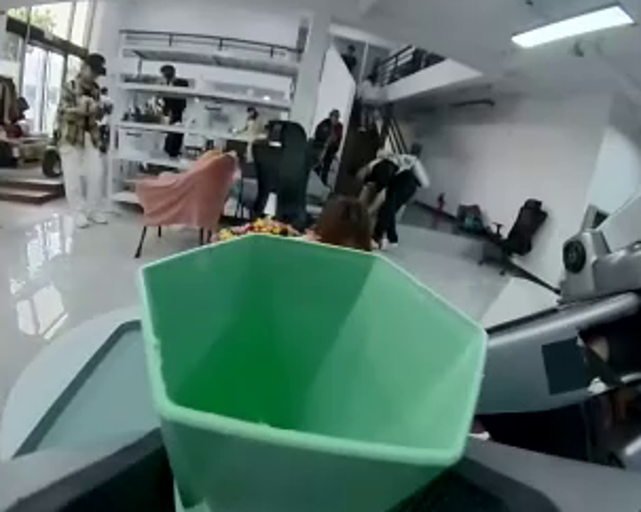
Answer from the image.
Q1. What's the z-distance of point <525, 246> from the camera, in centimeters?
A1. 434.6 centimeters

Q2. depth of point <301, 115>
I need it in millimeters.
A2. 3459 millimeters

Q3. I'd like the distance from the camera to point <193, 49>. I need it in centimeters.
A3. 296.7 centimeters

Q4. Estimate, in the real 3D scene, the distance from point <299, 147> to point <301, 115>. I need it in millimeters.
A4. 1636 millimeters

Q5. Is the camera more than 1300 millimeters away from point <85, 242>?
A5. yes

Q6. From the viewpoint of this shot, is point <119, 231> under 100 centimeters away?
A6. no

